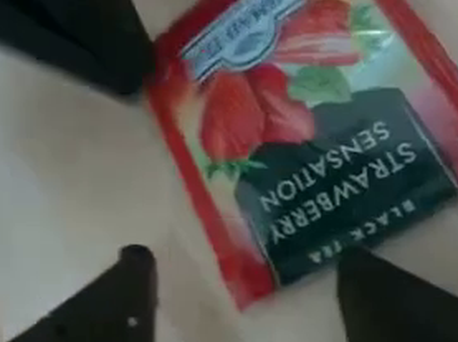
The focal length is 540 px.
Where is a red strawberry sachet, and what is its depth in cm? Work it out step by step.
Position in the image: (333, 131)
Endpoints: (194, 202), (422, 24)
Size in pixels = sqrt((422 - 194)**2 + (202 - 24)**2) = 289 px
True size ~ 6.5 cm
Depth = focal length * true size / size in pixels = 540 * 6.5 / 289 = 12.1 cm
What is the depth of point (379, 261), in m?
0.10
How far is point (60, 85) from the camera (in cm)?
16.8
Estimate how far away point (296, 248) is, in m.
0.12
